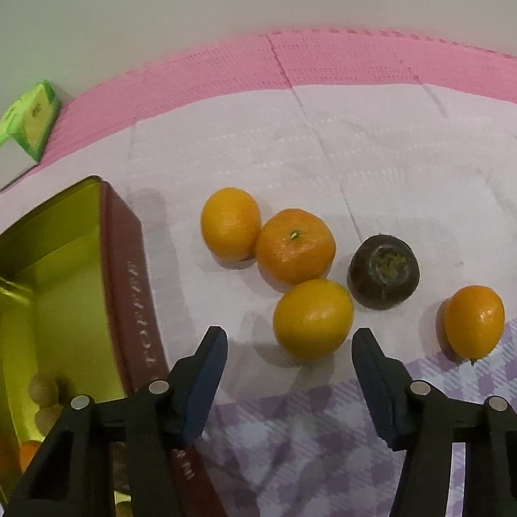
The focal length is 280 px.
If the image were flipped so that up becomes down, which side of the orange at pixel column 296, row 246 would the dark brown fruit at pixel column 384, row 266 be on, left or right?
[A] right
[B] left
A
Which direction, left or right from the camera's perspective, does the dark brown fruit at pixel column 384, row 266 travel if someone pushes it directly away from the orange at pixel column 296, row 246?
[A] right
[B] left
A
